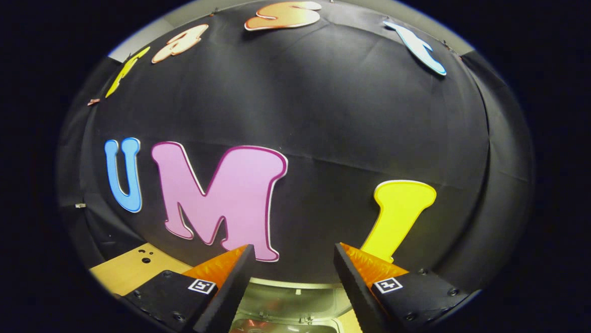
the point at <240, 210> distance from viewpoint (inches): 11.9
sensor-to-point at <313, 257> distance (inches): 12.4
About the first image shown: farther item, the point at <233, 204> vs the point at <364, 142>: point at <233, 204>
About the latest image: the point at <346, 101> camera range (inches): 9.6
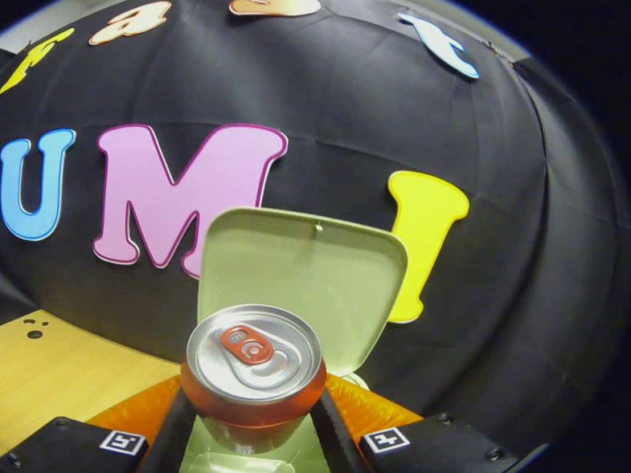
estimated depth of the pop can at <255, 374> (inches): 3.2
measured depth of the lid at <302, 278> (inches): 8.8
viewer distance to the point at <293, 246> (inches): 8.5
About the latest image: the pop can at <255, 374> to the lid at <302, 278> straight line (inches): 5.6
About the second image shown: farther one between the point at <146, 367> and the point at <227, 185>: point at <146, 367>
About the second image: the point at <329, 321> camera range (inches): 9.3
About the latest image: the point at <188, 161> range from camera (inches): 14.3
